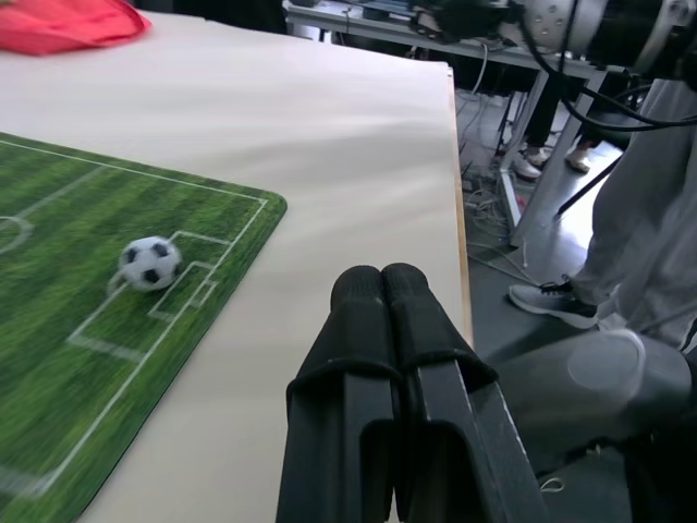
Compute the depth of the soccer ball in camera coordinates.
A) 17.1 cm
B) 64.4 cm
C) 8.8 cm
D) 33.2 cm
Answer:
A
how wide the soccer ball is?
Answer:
2.4 cm
